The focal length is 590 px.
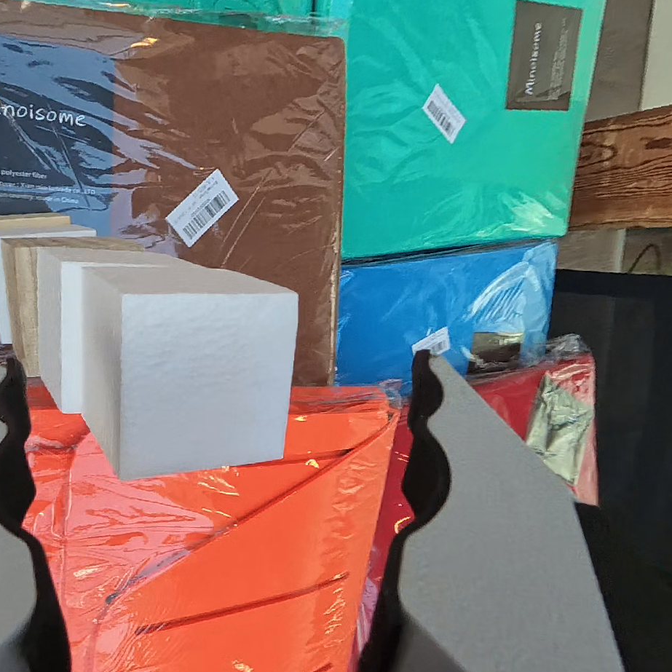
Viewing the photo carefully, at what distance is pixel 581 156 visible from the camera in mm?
1154

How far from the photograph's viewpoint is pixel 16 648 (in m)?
0.058

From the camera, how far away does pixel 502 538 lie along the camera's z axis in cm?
8.5

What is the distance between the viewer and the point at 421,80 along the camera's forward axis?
0.560 metres

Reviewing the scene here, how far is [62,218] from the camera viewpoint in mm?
291
